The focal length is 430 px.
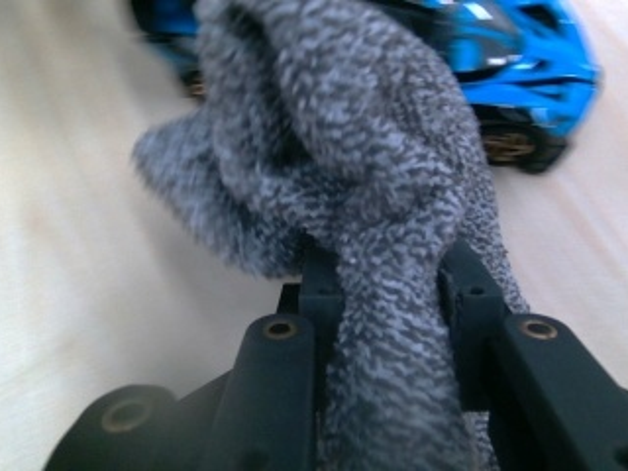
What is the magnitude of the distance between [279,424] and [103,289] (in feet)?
0.311

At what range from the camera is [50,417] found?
0.115m

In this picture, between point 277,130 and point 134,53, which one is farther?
point 134,53

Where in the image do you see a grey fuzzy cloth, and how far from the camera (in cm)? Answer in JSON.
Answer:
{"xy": [352, 159], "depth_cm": 7.7}

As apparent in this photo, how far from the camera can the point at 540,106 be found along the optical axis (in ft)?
0.415

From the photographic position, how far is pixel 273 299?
4.85 inches

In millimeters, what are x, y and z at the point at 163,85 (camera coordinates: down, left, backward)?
(-52, 52, -152)

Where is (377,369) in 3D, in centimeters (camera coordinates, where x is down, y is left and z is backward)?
(2.2, -1.1, -7.0)

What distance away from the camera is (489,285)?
0.248 ft

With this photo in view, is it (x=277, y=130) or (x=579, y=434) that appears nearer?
(x=579, y=434)

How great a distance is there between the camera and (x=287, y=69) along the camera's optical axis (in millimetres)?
75

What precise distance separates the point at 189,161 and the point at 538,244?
0.109m

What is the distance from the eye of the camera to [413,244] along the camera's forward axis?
0.077m

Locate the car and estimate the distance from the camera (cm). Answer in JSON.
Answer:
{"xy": [521, 48], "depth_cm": 13.0}

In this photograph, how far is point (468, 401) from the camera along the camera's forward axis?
0.247 feet

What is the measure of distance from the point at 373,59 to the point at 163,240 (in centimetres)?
8.5

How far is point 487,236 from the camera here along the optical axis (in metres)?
0.103

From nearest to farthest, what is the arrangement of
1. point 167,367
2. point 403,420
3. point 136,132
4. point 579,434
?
point 579,434 → point 403,420 → point 167,367 → point 136,132
